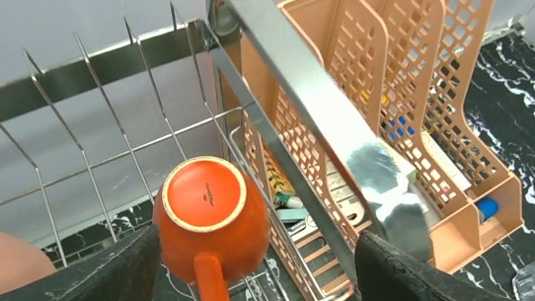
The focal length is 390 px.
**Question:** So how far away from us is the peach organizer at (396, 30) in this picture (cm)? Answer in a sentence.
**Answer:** The z-distance from the camera to the peach organizer at (396, 30) is 48.7 cm.

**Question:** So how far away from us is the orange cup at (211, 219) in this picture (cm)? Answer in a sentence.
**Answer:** The z-distance from the camera to the orange cup at (211, 219) is 17.6 cm.

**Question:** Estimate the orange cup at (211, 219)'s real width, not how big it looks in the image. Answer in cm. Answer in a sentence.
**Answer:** The real width of the orange cup at (211, 219) is roughly 5.9 cm.

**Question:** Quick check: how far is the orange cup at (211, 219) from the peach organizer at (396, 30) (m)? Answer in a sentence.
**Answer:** Measured in 3D, the distance from the orange cup at (211, 219) to the peach organizer at (396, 30) is 0.425 m.

